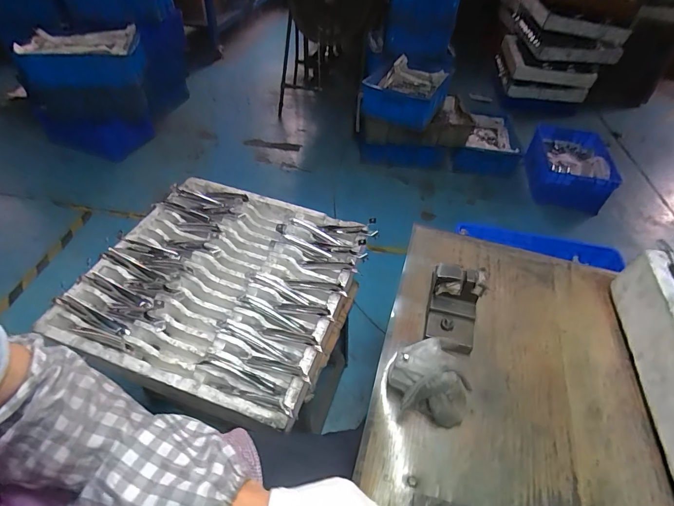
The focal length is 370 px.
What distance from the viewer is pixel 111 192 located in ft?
6.57

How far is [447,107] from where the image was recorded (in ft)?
7.88

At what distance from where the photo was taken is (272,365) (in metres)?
0.72

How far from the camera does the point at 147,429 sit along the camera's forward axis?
323mm

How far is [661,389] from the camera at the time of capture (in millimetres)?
443

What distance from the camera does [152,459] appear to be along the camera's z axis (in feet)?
1.01

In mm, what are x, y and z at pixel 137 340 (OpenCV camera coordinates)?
(-394, 172, 737)

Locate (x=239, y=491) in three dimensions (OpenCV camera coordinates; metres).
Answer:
(-0.082, 0.199, 0.311)

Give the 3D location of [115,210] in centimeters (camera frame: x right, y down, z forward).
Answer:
(-110.4, -21.0, 185.4)

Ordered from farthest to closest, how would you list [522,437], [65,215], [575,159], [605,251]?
[575,159] → [65,215] → [605,251] → [522,437]

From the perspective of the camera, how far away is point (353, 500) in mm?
310

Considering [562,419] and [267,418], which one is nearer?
[562,419]

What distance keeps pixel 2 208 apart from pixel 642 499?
2.68 m

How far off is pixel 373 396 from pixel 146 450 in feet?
0.82

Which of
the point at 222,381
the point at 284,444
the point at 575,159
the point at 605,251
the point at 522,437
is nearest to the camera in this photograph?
the point at 522,437

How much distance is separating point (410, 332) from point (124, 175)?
2.07m

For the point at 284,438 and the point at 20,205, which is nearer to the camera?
the point at 284,438

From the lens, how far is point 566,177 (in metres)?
2.05

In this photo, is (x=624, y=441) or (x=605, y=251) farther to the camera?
(x=605, y=251)

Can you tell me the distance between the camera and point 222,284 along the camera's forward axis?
0.88m

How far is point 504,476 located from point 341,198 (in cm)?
183.3

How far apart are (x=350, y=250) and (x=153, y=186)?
1550 millimetres

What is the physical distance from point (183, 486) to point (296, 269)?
63.0 centimetres
